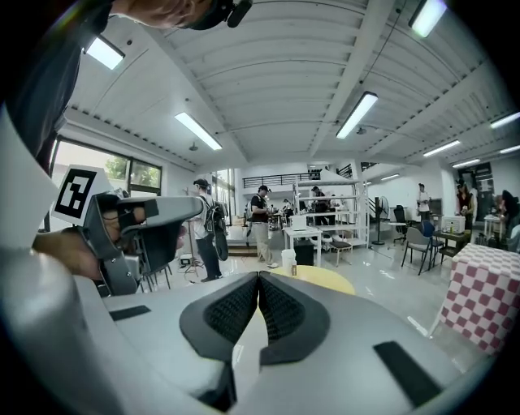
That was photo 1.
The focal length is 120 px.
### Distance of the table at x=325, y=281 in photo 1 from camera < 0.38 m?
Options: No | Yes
No

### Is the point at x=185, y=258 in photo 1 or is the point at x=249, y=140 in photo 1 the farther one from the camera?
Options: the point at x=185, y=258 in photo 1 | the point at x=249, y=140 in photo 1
the point at x=249, y=140 in photo 1

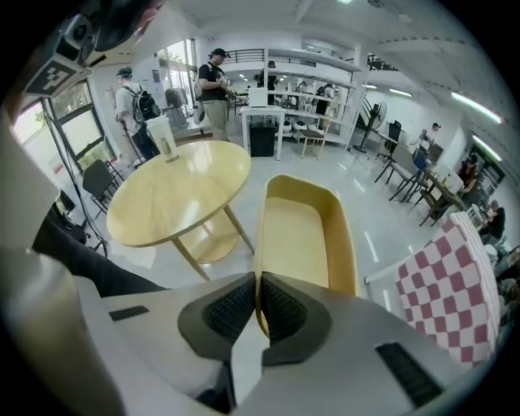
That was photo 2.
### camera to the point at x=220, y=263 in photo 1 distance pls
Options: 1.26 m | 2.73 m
2.73 m

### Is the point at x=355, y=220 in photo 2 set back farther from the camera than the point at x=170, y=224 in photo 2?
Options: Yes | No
Yes

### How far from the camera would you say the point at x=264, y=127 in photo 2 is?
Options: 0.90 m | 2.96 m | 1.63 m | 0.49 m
1.63 m

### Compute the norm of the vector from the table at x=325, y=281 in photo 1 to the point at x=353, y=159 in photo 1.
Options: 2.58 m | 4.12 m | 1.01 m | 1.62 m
4.12 m

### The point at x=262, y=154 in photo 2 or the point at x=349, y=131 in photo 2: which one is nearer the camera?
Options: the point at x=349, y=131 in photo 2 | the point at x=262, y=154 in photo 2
the point at x=262, y=154 in photo 2

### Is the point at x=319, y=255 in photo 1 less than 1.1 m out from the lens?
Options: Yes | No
No

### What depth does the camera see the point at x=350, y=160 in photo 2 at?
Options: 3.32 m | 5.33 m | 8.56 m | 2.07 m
2.07 m

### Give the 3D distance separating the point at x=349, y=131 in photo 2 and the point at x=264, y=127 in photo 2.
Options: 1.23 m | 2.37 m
2.37 m

